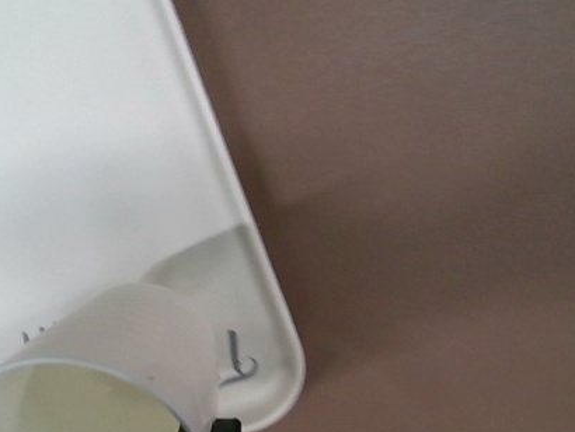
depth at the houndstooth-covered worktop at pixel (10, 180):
Not in view.
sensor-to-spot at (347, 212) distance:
0.22 m.
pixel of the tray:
(6, 122)
